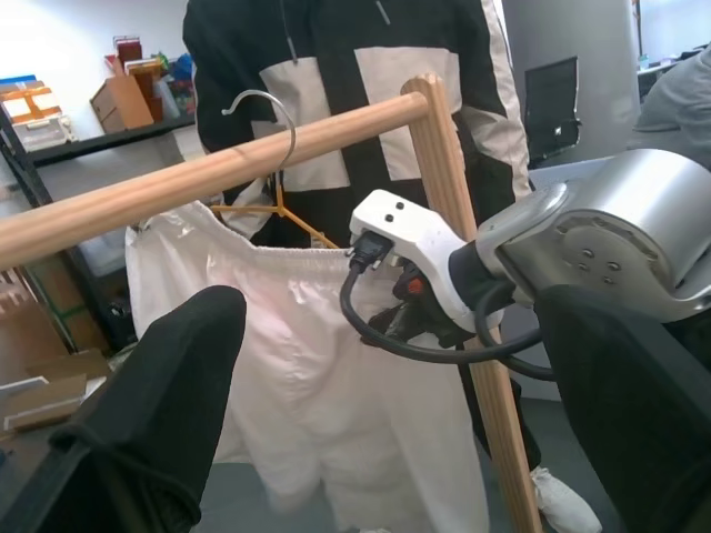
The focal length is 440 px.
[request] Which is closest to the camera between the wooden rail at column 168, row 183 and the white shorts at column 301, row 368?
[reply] The wooden rail, by the look of it.
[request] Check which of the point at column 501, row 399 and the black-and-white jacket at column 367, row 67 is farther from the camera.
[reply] I think the black-and-white jacket at column 367, row 67.
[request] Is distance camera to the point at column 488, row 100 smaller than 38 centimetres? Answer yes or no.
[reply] no
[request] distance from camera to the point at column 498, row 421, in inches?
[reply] Approximately 20.6 inches.
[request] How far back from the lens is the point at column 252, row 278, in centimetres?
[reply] Estimated at 39.8 centimetres.
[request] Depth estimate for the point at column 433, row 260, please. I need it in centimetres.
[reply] 28.1 centimetres or so.
